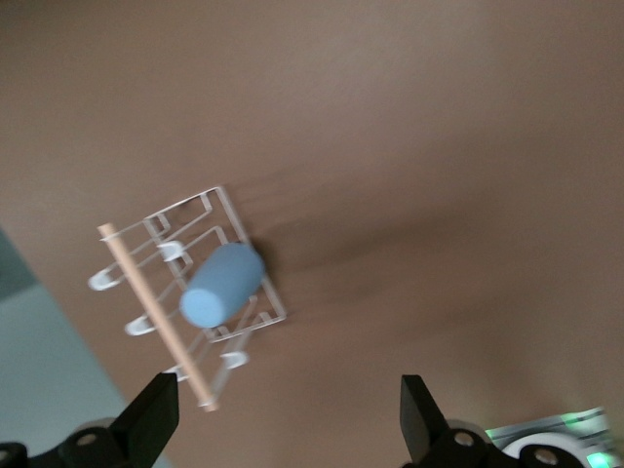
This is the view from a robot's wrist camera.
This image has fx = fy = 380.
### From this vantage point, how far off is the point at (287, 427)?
68.7 centimeters

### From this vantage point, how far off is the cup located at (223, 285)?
46.1 centimeters

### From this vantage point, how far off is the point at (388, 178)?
51.2 centimeters

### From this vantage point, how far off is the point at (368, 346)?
60.5 centimeters

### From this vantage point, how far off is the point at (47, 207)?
59.5 centimeters

